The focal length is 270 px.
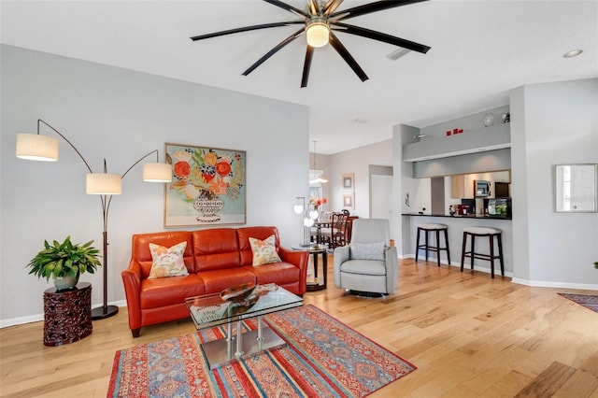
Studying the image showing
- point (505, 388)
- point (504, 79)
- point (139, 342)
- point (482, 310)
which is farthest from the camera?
point (504, 79)

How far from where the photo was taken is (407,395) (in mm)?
1761

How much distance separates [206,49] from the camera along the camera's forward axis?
295 centimetres

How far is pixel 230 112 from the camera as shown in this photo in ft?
13.3

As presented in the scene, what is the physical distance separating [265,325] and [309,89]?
319cm

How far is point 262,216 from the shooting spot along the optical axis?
4246 mm

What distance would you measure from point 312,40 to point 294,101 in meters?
2.54

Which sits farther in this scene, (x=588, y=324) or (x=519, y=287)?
(x=519, y=287)

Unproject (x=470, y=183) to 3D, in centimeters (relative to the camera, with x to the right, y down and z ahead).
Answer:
(327, -29, 523)

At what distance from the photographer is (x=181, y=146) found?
3664mm

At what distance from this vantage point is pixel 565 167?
3871 millimetres

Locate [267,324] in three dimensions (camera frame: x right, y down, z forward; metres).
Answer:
(-0.32, 1.27, 2.76)

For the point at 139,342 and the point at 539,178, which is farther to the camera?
the point at 539,178

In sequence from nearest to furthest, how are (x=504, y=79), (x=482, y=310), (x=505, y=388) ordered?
(x=505, y=388), (x=482, y=310), (x=504, y=79)

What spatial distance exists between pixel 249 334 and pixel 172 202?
2020 millimetres

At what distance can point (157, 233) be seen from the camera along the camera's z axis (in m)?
3.30

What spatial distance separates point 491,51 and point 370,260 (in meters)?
2.83

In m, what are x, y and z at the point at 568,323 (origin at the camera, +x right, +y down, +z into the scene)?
(2.70, 1.25, 2.74)

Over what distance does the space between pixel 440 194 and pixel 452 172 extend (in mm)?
543

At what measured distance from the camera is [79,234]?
3.14 meters

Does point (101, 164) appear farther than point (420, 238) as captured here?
No

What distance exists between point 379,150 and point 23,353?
7.30 meters

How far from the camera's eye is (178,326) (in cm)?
278
